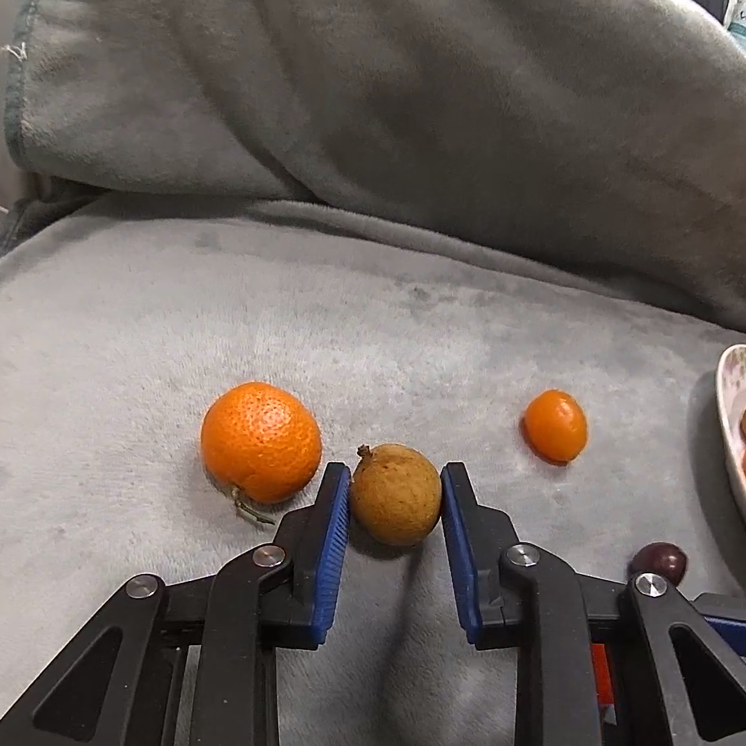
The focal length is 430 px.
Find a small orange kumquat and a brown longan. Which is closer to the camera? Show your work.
Small orange kumquat: pixel (555, 427), depth ~ 15.3 cm
Brown longan: pixel (396, 494), depth ~ 10.9 cm
Comparison: 10.9 < 15.3
Closer: brown longan
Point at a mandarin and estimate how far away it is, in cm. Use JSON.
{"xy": [261, 451], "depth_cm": 10.9}
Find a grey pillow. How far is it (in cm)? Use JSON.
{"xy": [405, 80], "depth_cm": 16.5}
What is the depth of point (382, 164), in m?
0.208
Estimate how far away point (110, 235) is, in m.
0.184
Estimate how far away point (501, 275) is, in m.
0.233
